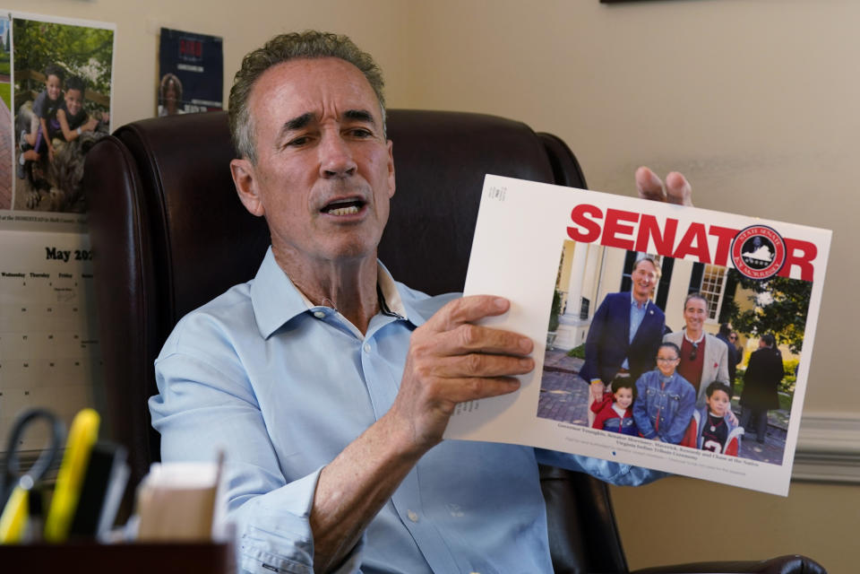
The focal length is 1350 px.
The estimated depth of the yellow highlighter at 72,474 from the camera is 108.6 centimetres.
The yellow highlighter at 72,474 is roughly 2.0 centimetres across.
